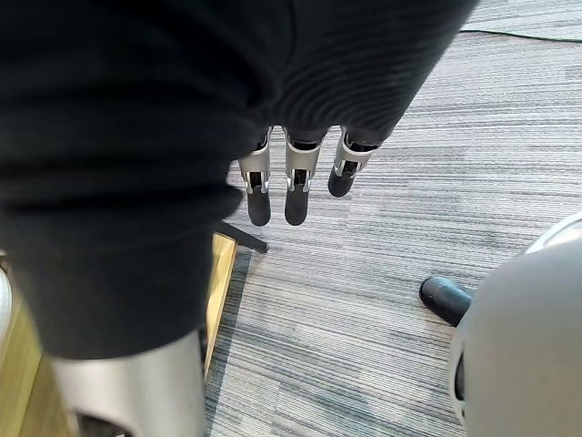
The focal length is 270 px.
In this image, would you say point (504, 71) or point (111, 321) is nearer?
point (111, 321)

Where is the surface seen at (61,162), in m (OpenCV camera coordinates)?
(-0.033, -0.010, 0.041)

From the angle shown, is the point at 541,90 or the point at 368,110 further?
the point at 541,90

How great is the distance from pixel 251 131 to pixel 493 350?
204 mm

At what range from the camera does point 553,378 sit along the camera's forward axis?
13.7 cm

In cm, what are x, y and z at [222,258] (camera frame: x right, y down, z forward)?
(-13.2, 6.0, 59.0)

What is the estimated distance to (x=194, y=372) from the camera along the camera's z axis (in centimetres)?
6.5

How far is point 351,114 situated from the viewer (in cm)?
7.7

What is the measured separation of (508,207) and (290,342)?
19.30 inches

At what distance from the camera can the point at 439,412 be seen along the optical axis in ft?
1.502

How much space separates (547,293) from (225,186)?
0.607 ft

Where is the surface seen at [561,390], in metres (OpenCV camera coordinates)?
(0.139, 0.080, 0.133)

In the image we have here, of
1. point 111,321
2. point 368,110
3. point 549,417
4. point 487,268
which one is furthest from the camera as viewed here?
point 487,268

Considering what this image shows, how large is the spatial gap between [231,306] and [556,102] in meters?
0.781

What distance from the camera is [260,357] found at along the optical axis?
0.611 metres

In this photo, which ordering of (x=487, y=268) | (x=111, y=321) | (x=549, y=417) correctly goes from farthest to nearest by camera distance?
1. (x=487, y=268)
2. (x=549, y=417)
3. (x=111, y=321)

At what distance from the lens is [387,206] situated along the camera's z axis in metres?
0.573

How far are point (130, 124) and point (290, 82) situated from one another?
38 mm

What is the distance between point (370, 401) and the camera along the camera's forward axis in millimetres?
503

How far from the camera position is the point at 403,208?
56.0 centimetres

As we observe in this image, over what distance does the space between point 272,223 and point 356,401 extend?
0.409 meters

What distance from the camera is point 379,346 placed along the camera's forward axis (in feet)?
1.701

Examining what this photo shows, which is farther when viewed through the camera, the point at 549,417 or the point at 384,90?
the point at 549,417
